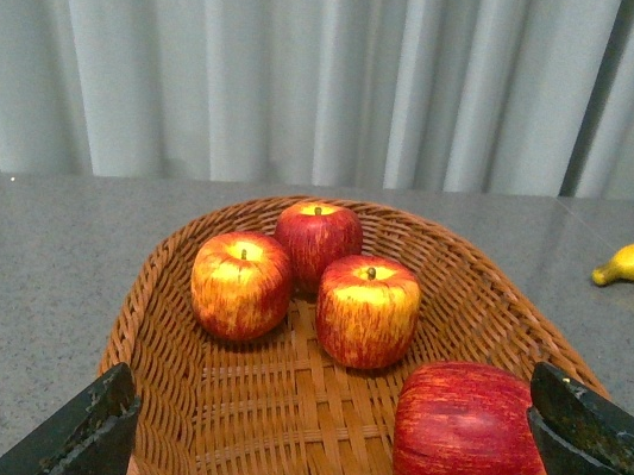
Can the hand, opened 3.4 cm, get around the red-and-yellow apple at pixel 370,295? No
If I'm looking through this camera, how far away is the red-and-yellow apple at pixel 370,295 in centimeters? Approximately 28.0 cm.
